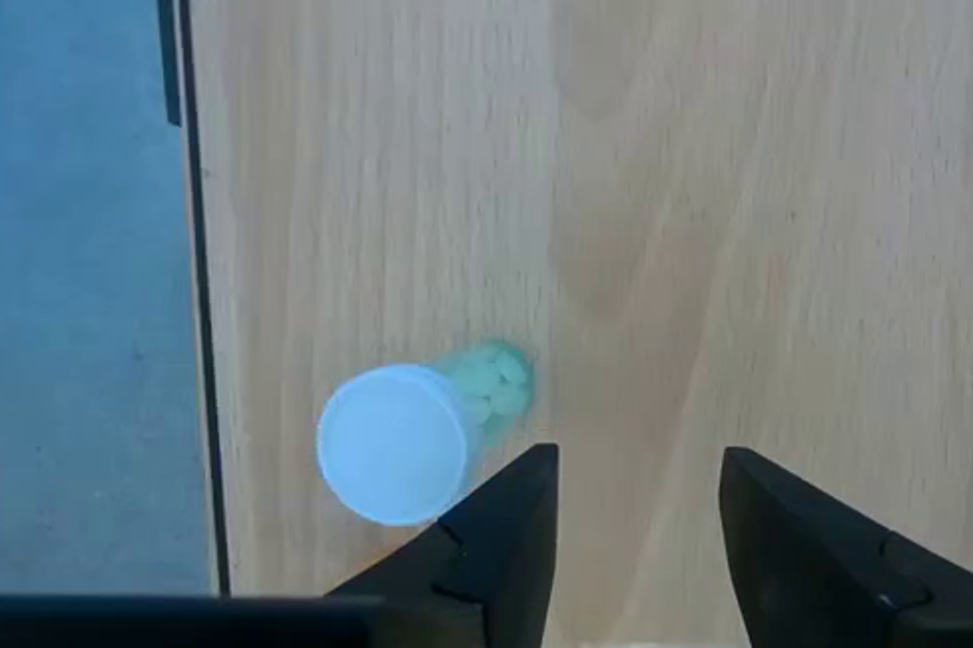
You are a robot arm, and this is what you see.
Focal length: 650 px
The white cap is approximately 2.8 cm in width.
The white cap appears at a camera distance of 10.9 cm.
